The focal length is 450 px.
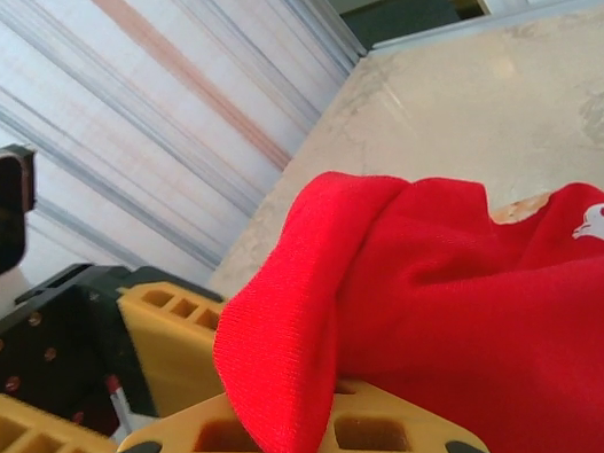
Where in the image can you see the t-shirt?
(315, 345)

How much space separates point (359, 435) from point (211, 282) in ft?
2.208

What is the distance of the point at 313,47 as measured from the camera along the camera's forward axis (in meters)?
0.837

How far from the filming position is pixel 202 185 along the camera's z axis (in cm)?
77.5

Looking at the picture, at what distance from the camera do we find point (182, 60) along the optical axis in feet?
2.374

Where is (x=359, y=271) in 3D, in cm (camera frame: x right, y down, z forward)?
(1.1, 0.9, 8.9)

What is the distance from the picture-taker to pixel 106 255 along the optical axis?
28.02 inches

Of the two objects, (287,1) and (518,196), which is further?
(287,1)

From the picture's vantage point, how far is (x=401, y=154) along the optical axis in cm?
57.5

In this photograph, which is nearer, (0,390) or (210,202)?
(0,390)

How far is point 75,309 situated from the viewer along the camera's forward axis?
174mm

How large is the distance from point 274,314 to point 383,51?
0.795m

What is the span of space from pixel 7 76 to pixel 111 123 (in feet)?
0.468

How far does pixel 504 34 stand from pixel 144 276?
568 mm

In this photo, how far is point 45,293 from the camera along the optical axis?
169mm

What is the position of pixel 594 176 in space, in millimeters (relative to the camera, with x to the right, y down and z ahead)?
(244, -42, 374)

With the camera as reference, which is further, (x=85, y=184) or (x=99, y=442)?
(x=85, y=184)

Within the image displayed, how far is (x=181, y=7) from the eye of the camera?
2.322ft
